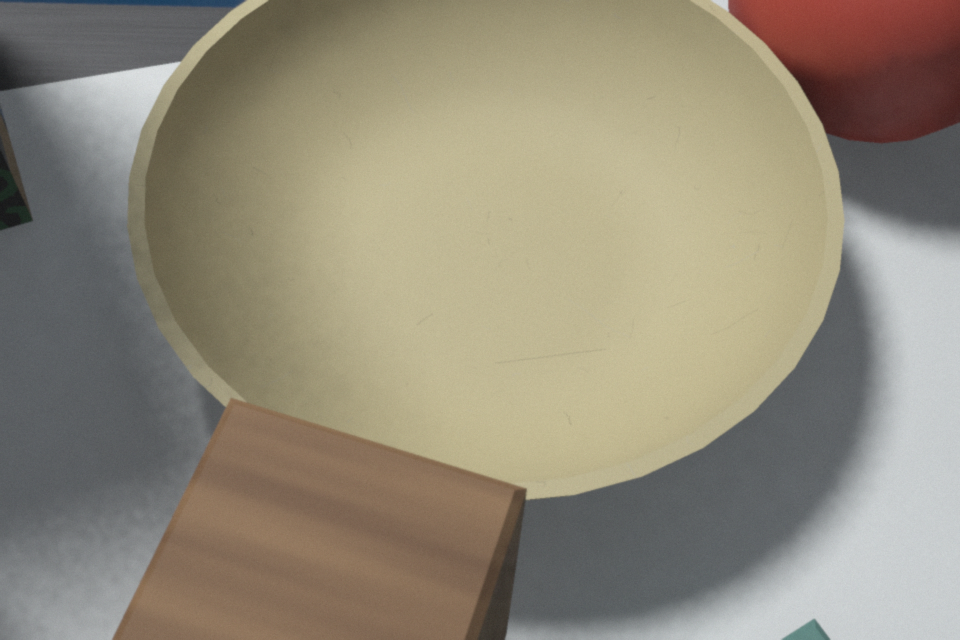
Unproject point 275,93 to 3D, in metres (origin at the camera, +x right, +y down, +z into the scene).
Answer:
(-0.042, -0.046, 0.257)

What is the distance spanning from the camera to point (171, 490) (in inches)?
8.91

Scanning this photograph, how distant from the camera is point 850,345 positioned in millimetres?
247

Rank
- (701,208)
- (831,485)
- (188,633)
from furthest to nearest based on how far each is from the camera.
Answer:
(701,208) > (831,485) > (188,633)

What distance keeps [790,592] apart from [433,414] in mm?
71

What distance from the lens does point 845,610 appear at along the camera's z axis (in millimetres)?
218

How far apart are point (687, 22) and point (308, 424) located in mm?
135

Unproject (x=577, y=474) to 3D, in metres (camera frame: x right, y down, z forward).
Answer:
(0.016, 0.025, 0.205)

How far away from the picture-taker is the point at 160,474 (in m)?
0.228

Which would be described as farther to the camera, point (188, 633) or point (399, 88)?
point (399, 88)

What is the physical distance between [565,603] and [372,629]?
2.89 inches

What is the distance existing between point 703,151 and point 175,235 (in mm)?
107

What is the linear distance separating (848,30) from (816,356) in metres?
0.062

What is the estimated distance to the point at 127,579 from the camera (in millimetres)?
217

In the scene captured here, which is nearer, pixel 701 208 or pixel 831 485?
pixel 831 485

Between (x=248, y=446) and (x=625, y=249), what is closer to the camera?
(x=248, y=446)

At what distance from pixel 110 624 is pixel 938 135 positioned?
0.653 feet

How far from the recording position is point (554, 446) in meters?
0.221

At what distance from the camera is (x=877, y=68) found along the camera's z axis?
0.237 meters

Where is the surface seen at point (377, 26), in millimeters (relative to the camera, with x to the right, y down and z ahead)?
(-22, -62, 266)

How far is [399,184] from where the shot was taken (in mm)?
260

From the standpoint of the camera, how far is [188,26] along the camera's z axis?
0.289 m

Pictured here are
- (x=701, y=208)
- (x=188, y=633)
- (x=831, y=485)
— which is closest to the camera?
(x=188, y=633)
